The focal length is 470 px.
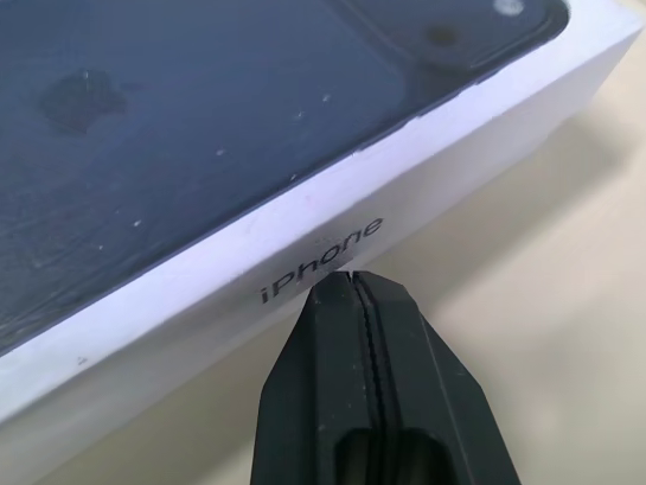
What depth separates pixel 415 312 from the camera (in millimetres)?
75

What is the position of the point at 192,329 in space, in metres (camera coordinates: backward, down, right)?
(-0.079, 0.015, -0.022)

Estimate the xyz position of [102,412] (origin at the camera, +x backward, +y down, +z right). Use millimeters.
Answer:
(-82, 31, -40)

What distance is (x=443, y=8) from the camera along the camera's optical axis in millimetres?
100

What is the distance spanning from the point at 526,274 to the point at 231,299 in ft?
0.275

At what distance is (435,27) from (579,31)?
0.031 metres

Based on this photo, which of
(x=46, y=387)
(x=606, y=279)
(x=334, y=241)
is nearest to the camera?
(x=46, y=387)

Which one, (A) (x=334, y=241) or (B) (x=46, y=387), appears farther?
(A) (x=334, y=241)

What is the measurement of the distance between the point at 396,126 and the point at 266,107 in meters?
0.024

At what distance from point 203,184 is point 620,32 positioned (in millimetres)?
96

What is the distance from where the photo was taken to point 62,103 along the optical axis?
8.6cm

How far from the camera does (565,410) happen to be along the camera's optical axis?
0.111m

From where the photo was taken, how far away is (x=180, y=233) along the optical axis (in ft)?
0.250

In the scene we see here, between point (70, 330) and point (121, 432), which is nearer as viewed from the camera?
point (70, 330)

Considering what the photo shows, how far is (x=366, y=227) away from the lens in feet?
0.309

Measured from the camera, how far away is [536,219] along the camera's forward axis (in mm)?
133

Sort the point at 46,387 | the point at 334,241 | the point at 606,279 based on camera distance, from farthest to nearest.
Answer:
the point at 606,279, the point at 334,241, the point at 46,387

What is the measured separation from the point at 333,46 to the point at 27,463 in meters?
0.096

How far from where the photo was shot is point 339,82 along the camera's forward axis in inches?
3.53

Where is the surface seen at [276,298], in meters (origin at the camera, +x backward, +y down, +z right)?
(-0.095, 0.011, -0.009)

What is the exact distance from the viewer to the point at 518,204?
13.4cm

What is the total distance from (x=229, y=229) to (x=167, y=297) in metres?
0.015
